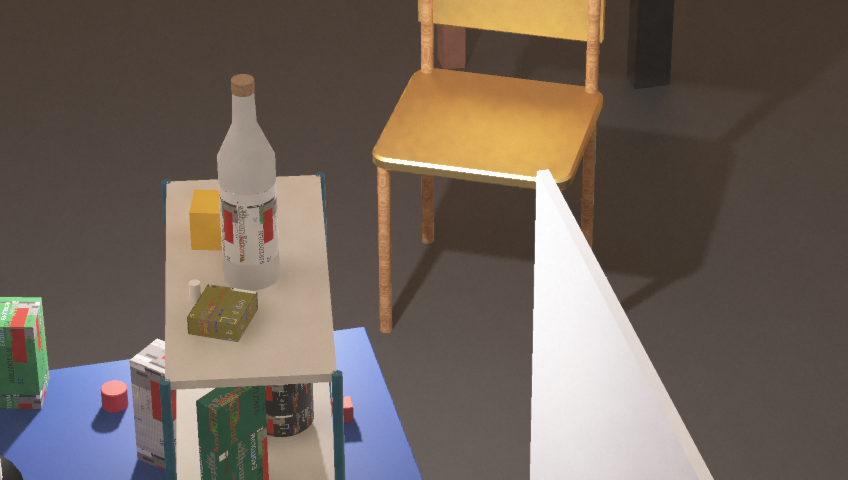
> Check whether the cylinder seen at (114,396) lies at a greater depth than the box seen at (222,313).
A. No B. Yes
B. Yes
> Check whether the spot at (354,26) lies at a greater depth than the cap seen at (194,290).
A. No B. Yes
B. Yes
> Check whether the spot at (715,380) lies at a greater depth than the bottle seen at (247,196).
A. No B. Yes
B. Yes
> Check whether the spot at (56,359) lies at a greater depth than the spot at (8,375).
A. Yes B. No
A. Yes
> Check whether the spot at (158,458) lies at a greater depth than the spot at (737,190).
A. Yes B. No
B. No
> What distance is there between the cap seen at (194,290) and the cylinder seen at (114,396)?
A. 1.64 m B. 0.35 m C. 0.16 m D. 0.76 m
D. 0.76 m
